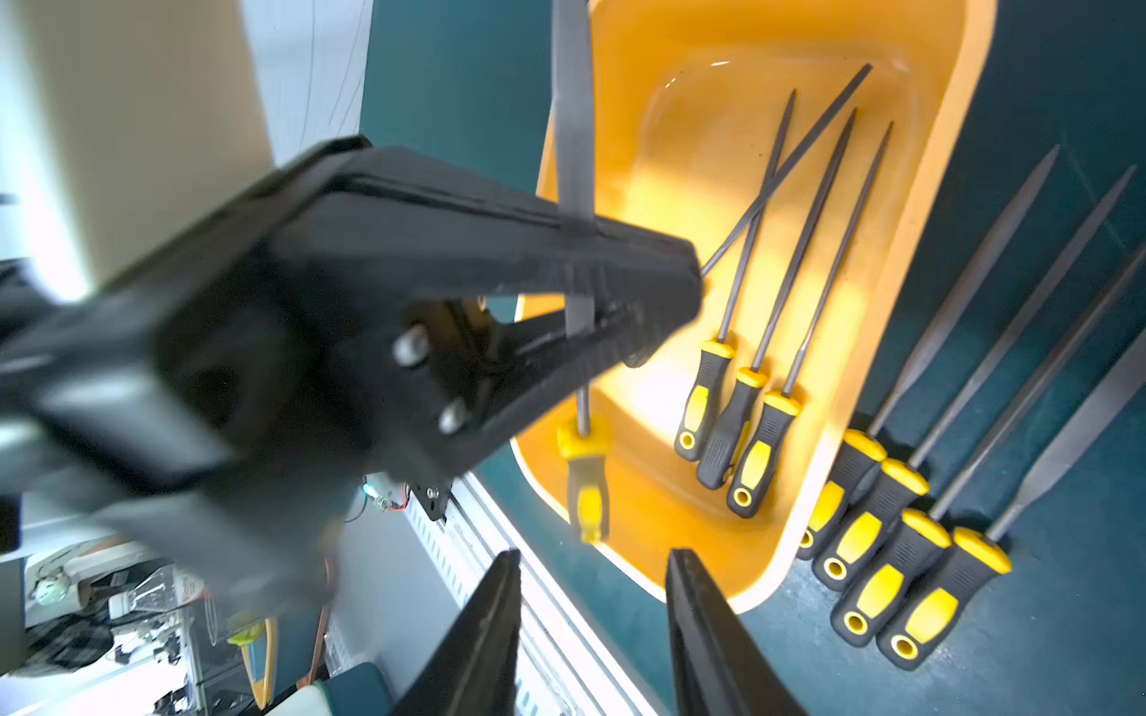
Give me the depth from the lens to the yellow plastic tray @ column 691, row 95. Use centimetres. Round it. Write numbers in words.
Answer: twenty-three centimetres
